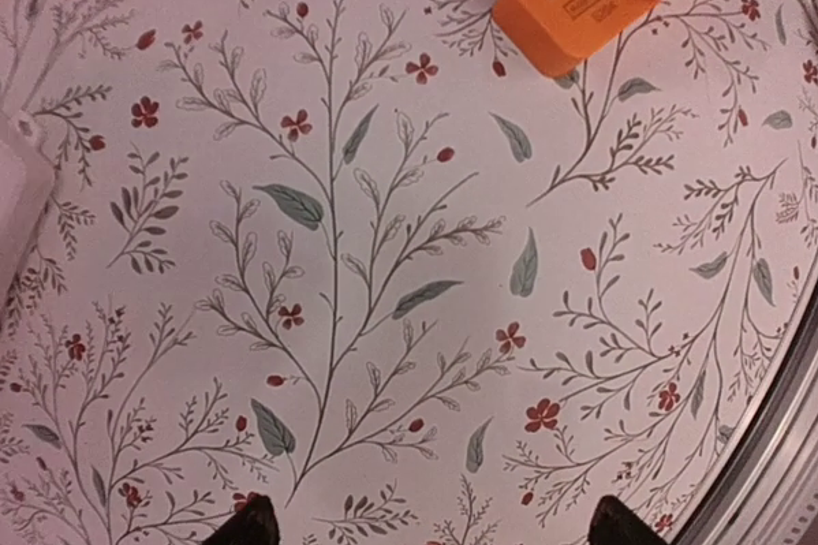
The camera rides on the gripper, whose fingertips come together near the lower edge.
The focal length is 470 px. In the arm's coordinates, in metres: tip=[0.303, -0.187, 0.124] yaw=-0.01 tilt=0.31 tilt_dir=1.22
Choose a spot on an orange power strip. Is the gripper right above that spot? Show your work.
Orange power strip: pixel (560, 12)
Spot straight below the gripper: (406, 359)
Offset right in the image ≈ 0.062 m
Offset up in the image ≈ 0.155 m
Image right, in the arm's axes = (cos(yaw), sin(yaw)) = (cos(-0.01), sin(-0.01)) = (1.000, -0.010)
Image up, in the arm's axes = (-sin(yaw), cos(yaw)) = (0.010, 1.000)
Move = offset right * image right + offset up * image up = 0.062 * (1.000, -0.010) + 0.155 * (0.010, 1.000) = (0.064, 0.154) m
Target = tip + move = (0.303, -0.187) + (0.064, 0.154) = (0.367, -0.033) m
Distance to move = sqrt(0.064^2 + 0.154^2) = 0.167 m
Lined up (within 0.02 m)? 0.167 >= 0.02, so no
